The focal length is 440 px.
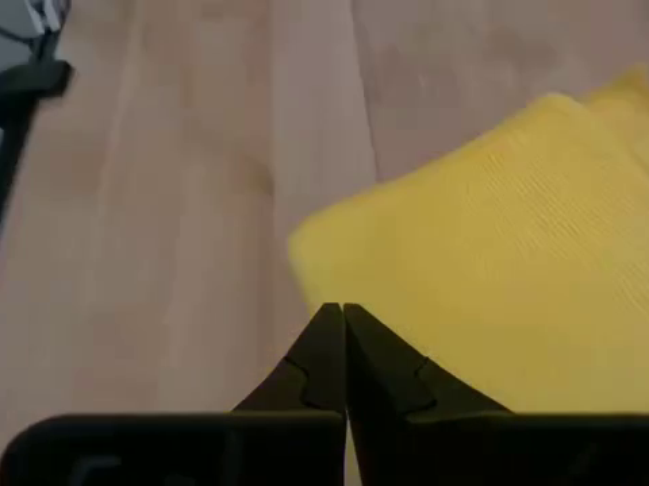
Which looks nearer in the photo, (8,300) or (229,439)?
(229,439)

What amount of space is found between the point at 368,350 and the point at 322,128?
0.142 metres

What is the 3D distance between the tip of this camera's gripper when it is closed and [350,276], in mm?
56

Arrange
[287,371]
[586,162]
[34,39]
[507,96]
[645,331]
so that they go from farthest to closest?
[34,39] → [507,96] → [586,162] → [645,331] → [287,371]

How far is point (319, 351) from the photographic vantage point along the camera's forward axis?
7.8 centimetres

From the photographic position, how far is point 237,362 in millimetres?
160

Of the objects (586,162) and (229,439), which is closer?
(229,439)

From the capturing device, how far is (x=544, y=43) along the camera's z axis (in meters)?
0.197

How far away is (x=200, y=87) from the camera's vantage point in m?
0.231

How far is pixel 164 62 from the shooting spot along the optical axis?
246 millimetres

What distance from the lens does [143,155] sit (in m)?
0.216

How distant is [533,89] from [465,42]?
4.1cm

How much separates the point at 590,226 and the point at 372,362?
0.119m

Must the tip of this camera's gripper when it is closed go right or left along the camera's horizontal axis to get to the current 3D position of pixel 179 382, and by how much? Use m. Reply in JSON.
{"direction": "left", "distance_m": 0.060}

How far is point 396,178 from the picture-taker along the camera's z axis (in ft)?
0.594

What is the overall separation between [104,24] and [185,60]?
0.268 ft

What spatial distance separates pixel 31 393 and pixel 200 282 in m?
0.081

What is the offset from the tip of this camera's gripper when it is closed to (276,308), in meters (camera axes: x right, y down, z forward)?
(-0.024, 0.006, 0.057)

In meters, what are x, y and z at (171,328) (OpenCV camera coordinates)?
(-0.061, 0.034, 0.171)

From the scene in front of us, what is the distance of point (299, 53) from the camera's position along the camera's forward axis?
0.226 meters

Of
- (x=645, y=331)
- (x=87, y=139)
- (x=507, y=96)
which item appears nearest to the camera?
(x=645, y=331)

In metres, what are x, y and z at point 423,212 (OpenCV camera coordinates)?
(0.038, -0.012, 0.171)

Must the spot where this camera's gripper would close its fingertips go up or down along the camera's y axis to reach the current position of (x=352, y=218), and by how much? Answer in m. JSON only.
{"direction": "up", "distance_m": 0.029}

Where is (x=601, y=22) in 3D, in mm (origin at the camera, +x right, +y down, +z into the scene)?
(121, -97, 197)

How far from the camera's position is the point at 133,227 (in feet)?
0.648

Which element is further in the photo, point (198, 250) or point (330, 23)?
point (330, 23)

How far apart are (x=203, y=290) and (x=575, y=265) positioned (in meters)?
0.137
